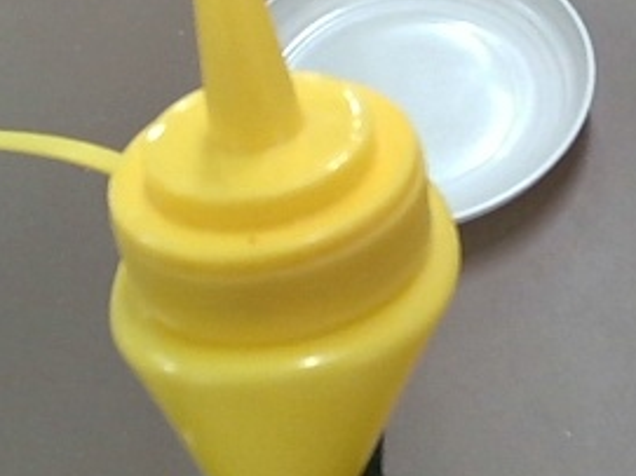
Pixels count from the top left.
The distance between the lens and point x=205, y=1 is 0.10 m.
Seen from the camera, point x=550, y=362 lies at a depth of 0.39 m.
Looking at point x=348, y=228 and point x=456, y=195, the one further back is point x=456, y=195.
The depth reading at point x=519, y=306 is 0.41 m.
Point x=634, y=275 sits 0.41 m from the camera.
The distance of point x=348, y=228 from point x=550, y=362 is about 0.31 m.
